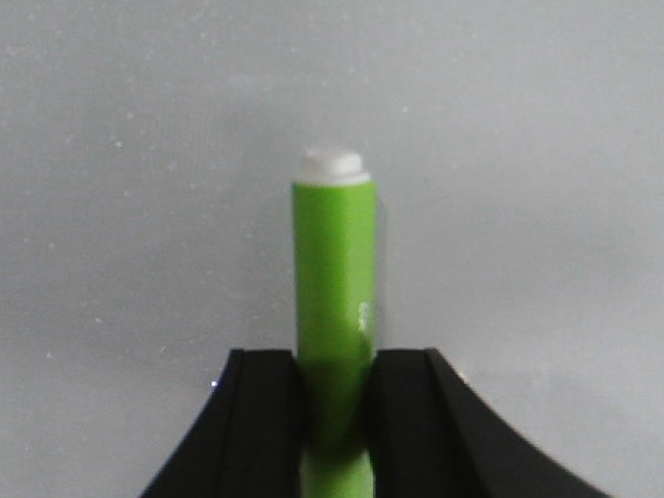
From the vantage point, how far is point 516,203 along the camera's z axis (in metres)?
0.13

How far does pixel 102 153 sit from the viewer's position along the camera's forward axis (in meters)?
0.13

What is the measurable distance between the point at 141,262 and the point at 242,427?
0.06 metres

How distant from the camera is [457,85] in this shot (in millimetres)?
124

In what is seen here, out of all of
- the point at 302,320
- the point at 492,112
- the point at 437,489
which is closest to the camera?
the point at 437,489

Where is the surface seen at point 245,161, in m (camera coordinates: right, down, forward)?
(-0.019, -0.020, 0.127)

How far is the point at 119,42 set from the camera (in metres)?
0.12

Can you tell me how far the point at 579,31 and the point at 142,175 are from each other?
0.10 metres

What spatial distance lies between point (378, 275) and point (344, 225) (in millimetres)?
39

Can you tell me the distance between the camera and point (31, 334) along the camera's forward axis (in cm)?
13.6

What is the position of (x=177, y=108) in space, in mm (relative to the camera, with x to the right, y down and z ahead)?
(-34, -31, 124)

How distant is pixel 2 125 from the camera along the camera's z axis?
125 mm

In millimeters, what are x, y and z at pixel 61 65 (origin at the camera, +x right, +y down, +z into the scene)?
(-58, -39, 122)

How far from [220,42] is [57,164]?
1.78 inches

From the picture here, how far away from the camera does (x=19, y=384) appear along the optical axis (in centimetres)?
13.9

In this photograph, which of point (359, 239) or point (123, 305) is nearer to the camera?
point (359, 239)

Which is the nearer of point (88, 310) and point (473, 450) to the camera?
point (473, 450)

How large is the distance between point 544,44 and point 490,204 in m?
0.04

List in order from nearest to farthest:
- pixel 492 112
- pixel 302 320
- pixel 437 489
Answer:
1. pixel 437 489
2. pixel 302 320
3. pixel 492 112

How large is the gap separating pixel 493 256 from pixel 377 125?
0.04m

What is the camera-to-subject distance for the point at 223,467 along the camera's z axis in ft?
0.27

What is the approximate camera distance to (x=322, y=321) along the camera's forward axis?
0.330ft

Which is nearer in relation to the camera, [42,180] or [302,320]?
[302,320]
